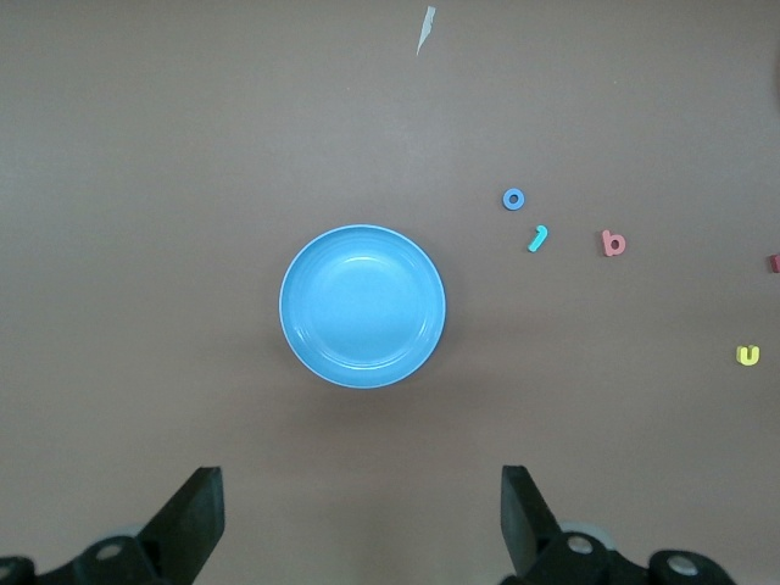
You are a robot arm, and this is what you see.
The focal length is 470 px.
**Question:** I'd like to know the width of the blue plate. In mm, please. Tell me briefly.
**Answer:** Around 198mm, I'd say.

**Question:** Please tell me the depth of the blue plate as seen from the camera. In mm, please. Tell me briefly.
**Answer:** The blue plate sits about 581mm away.

